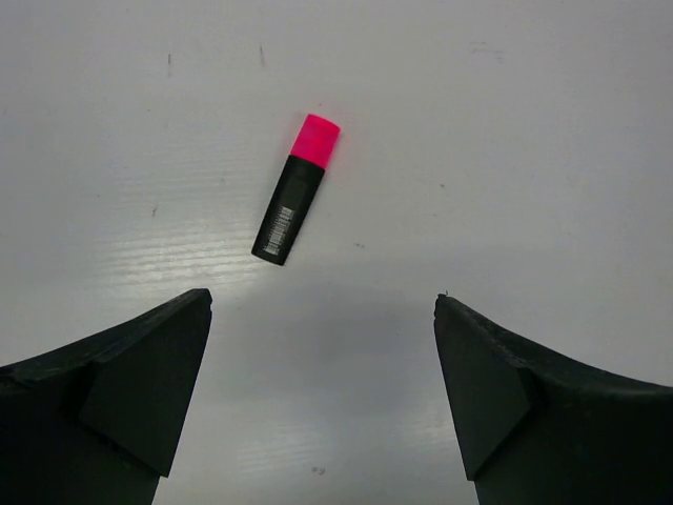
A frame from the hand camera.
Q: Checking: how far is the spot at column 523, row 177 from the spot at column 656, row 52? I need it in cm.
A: 16.7 cm
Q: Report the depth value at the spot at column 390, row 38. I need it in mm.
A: 309 mm
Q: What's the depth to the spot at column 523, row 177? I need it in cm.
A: 31.9 cm
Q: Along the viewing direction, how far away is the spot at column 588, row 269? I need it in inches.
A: 12.7 in
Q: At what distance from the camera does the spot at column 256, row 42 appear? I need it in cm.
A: 29.4 cm
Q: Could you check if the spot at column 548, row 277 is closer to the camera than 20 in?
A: Yes
